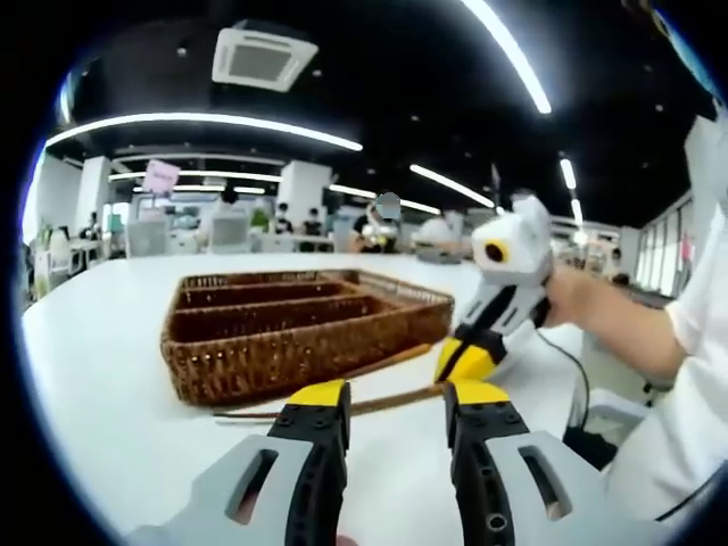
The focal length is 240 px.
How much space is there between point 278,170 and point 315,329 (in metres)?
4.774

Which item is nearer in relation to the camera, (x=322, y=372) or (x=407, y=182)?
(x=322, y=372)

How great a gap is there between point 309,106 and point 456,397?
10.831 ft

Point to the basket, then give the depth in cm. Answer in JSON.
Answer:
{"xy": [284, 341], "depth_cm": 16.3}

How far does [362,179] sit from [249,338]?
470.0 cm

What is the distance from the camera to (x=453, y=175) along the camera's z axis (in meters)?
4.059

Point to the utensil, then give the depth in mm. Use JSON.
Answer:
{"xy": [395, 400], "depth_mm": 178}

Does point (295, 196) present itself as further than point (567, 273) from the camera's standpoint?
Yes

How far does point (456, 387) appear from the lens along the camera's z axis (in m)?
0.096

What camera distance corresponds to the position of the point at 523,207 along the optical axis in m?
0.201

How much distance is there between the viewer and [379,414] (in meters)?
0.159

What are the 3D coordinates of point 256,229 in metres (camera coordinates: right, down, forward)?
(-1.397, -0.549, 2.266)

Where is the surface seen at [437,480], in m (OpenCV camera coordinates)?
(0.029, 0.114, 0.100)

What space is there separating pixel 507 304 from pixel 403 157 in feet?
13.809

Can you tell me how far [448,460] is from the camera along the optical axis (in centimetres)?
11.6

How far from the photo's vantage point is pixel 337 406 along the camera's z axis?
3.12 inches

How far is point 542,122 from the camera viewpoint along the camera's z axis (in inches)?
83.77

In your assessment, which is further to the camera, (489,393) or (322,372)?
(322,372)

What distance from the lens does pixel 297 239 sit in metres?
2.693
